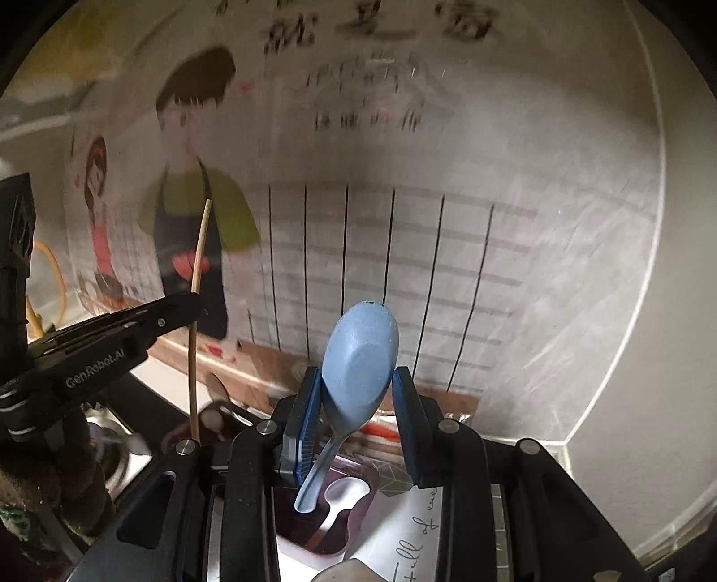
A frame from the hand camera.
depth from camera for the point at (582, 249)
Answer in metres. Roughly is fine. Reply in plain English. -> The depth of the point at (582, 249) is 0.18 m.
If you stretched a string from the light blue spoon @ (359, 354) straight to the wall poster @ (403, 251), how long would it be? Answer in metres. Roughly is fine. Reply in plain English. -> The Euclidean distance from the light blue spoon @ (359, 354) to the wall poster @ (403, 251) measures 0.14 m.
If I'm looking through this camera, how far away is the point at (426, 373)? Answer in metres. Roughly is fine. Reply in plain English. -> The estimated depth of the point at (426, 373) from the camera is 0.28 m.
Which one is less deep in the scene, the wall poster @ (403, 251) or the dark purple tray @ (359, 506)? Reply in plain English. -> Depth-wise, of the wall poster @ (403, 251) and the dark purple tray @ (359, 506), the nearer is the dark purple tray.
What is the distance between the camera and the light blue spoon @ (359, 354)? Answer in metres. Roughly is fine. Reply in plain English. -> The camera sees the light blue spoon @ (359, 354) at a depth of 0.12 m.
